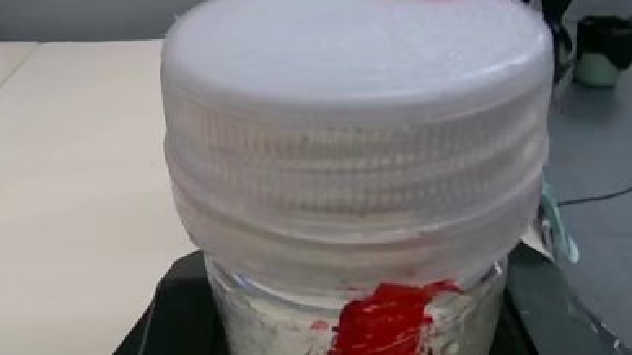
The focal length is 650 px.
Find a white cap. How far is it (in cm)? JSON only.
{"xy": [355, 119], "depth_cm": 5.0}
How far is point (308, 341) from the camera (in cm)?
6.2
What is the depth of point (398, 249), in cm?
5.4
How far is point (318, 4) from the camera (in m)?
0.064
